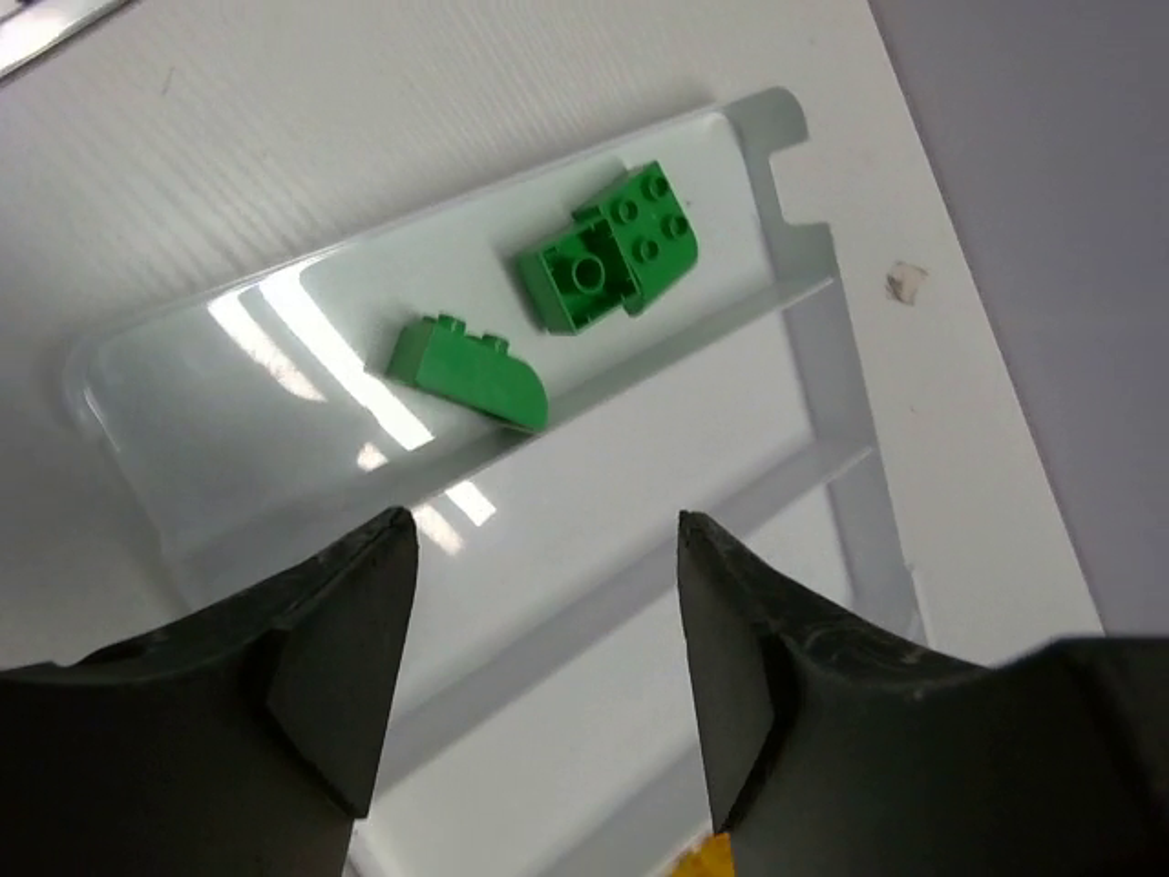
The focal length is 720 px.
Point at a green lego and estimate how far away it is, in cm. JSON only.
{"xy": [468, 369], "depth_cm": 22.4}
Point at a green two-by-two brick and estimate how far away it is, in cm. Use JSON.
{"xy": [627, 247], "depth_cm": 25.9}
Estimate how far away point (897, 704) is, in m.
0.046
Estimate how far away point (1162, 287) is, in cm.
33.7
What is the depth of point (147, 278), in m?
0.204
